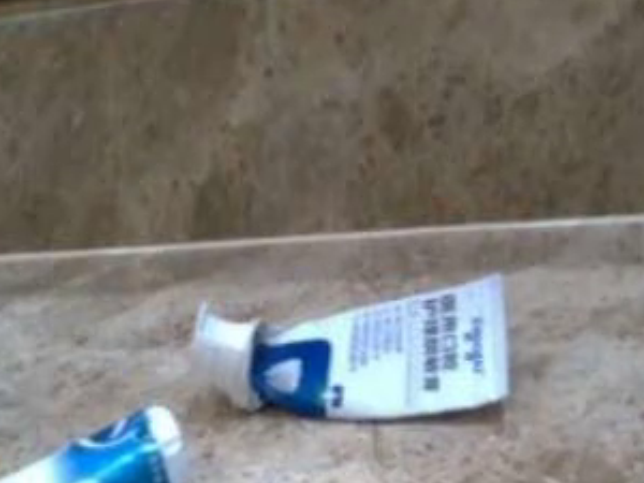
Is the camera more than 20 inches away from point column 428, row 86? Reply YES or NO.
NO
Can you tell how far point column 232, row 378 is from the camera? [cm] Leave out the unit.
32.5
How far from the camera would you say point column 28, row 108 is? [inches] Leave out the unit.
19.1
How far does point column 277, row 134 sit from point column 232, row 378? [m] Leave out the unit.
0.163
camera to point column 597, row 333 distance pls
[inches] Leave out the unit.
13.3
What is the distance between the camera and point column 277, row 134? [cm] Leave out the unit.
45.4
